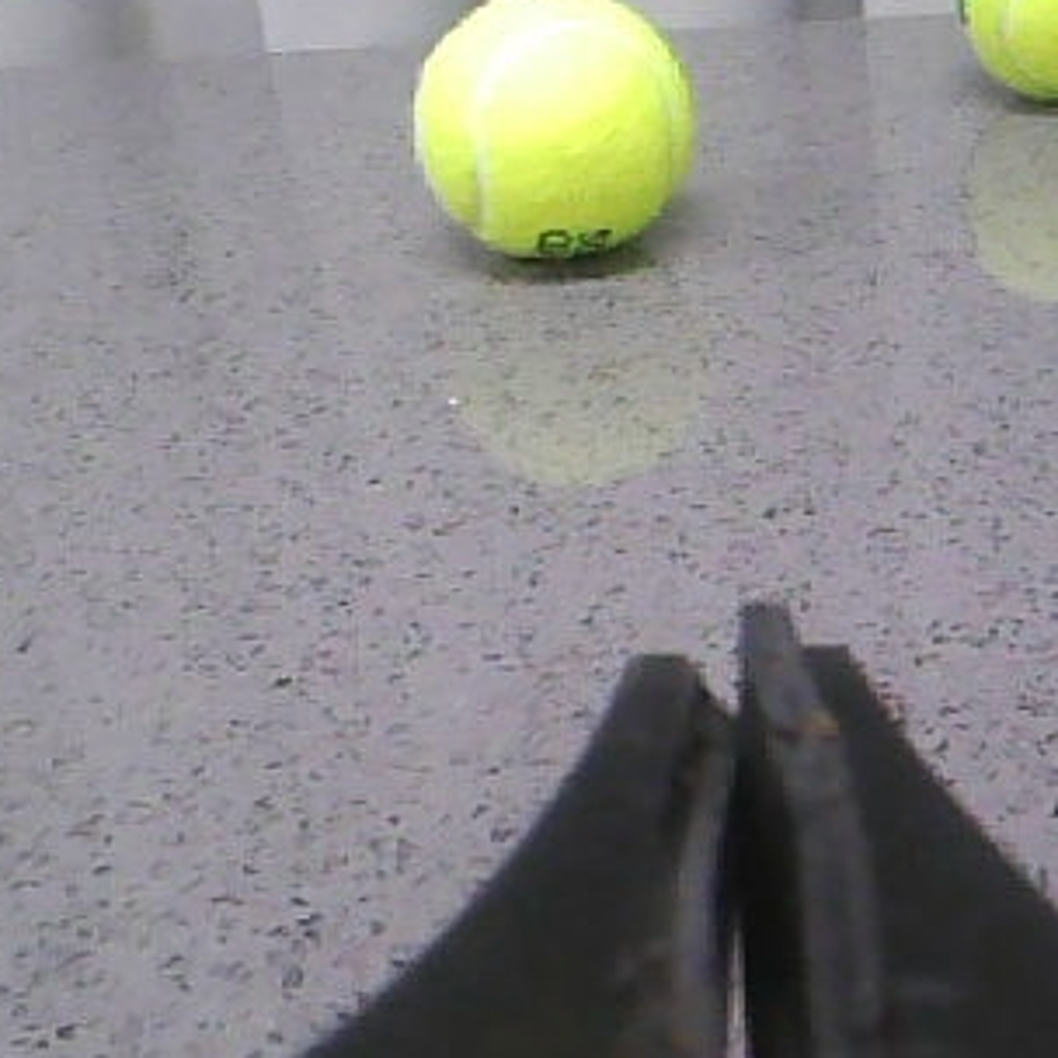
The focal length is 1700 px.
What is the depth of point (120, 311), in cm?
44.5
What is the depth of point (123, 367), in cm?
41.0
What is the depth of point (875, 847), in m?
0.089
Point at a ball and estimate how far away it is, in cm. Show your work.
Pixel: (555, 113)
Edge pixels: (415, 121), (694, 121)
Size in pixels = 694 - 415 = 279 px
Real size ~ 7.1 cm
Distance = focal length * real size / size in pixels = 1700 * 7.1 / 279 = 43.3 cm
